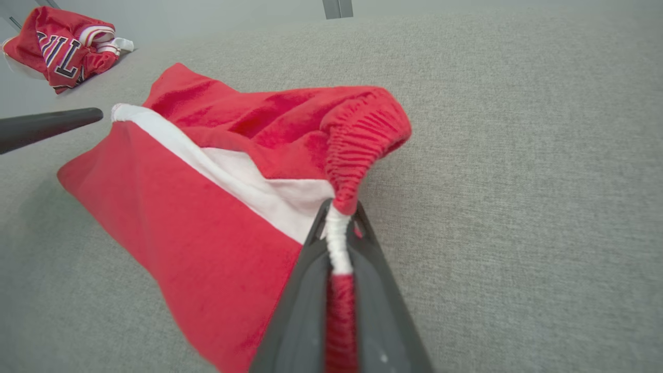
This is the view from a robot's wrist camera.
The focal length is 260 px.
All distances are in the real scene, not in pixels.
Tell me how far it is between the point at (x=410, y=327) and the point at (x=251, y=253). Round it. Reply in plain English.
Straight-line distance, the point at (x=410, y=327) to the point at (x=251, y=253): 9 cm.
Estimate how far from the lens the point at (x=251, y=253) is. Round it. Use a full sentence.
From where the picture was taken, the point at (x=251, y=253) is about 13 cm away.
Looking at this photo, is the point at (x=410, y=327) or the point at (x=178, y=85) farther from where the picture was taken? Use a full sentence.
Measured from the camera, the farther of the point at (x=410, y=327) and the point at (x=178, y=85) is the point at (x=178, y=85).
depth from camera for the point at (x=487, y=145)
Round it. Use a full sentence.
Relative to the camera, the point at (x=487, y=145) sits at a depth of 17 cm.
How far apart are the point at (x=96, y=346) and the point at (x=610, y=36) in real space, point to point? Round it. Use a full sentence.
A string stretched from the point at (x=96, y=346) to the point at (x=610, y=36) would measure 47 cm.
Depth of the point at (x=610, y=36) from the viewer? Round it. Use a full sentence.
The camera sees the point at (x=610, y=36) at a depth of 21 cm.
